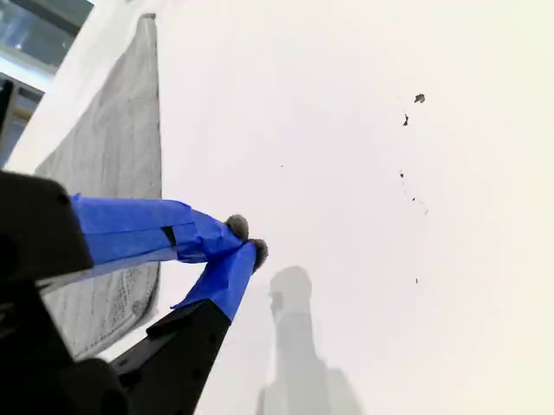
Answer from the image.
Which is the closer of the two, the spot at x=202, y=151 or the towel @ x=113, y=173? the spot at x=202, y=151
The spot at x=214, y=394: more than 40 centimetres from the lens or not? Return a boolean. false
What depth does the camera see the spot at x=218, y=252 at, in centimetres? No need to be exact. roughly 12 centimetres
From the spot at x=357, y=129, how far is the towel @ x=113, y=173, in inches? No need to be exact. roughly 11 inches
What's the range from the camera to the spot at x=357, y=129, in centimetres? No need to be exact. roughly 17 centimetres
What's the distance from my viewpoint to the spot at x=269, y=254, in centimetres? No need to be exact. roughly 18 centimetres
